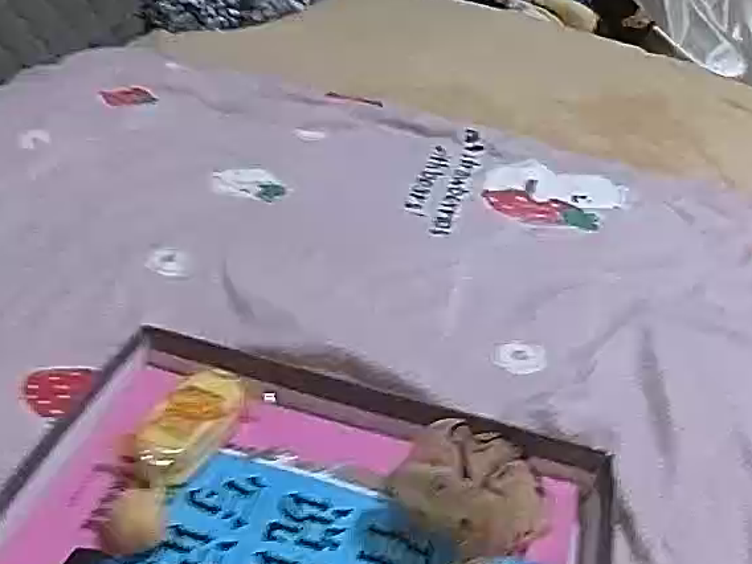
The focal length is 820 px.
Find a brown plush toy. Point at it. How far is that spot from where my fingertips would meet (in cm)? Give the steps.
Where the fingertips would meet: pixel (472, 546), depth: about 12.9 cm
Brown plush toy: pixel (461, 481), depth: about 40.4 cm
Ahead = object depth - fingertip depth = 40.4 - 12.9 = 27.5 cm
Right of the fingertips: about -0.3 cm
Down from the fingertips: about 4.4 cm
Distance = sqrt(ahead^2 + right^2 + down^2) = sqrt(27.5^2 + (-0.3)^2 + 4.4^2) = 27.9 cm
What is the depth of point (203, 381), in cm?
46.4
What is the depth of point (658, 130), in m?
1.128
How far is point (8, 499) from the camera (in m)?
0.366
